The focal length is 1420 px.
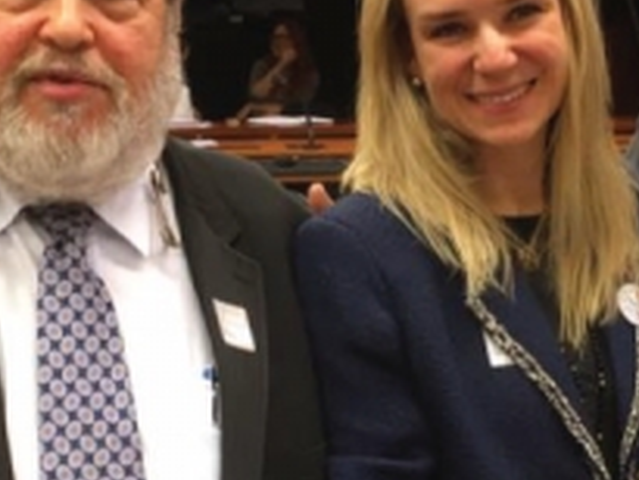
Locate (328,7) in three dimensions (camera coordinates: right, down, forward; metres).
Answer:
(0.07, -1.68, 10.24)

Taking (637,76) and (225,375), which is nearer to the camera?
(225,375)

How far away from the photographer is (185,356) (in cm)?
150

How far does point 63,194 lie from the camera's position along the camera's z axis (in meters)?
1.48

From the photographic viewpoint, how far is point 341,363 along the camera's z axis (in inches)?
60.9

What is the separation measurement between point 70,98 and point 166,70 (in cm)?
16

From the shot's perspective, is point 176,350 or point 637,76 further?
point 637,76

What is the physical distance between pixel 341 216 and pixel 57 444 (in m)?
0.40

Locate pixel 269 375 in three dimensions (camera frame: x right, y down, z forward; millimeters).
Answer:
(-52, 144, 1507)

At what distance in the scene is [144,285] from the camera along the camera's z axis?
5.00 ft

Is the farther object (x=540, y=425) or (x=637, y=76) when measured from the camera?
(x=637, y=76)

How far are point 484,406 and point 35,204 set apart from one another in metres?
0.52

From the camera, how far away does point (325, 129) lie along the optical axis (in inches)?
271

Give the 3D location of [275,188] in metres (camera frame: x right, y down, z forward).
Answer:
(-0.05, -0.06, 1.69)

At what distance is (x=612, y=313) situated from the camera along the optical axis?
5.21 ft

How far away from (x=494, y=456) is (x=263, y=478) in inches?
9.7

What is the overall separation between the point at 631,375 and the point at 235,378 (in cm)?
45

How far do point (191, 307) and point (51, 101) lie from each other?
10.5 inches

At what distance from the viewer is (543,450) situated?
152 cm

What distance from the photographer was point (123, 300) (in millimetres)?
1504

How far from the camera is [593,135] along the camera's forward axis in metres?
1.64
